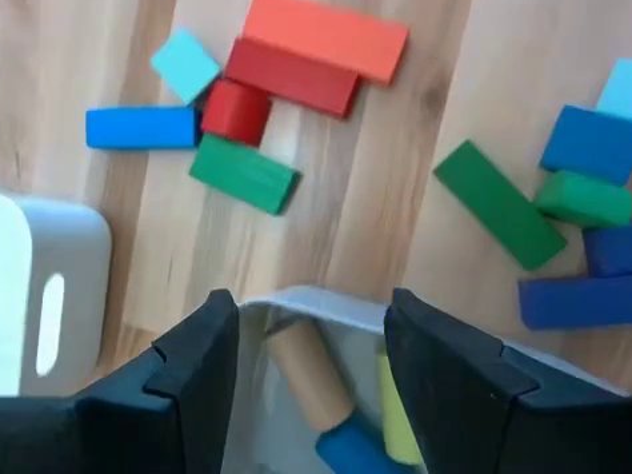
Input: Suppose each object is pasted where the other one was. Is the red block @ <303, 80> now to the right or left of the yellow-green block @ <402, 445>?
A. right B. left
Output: A
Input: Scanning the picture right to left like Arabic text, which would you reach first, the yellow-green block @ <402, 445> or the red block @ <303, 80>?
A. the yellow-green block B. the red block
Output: A
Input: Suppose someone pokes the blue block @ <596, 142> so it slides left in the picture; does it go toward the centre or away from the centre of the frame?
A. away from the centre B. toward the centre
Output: B
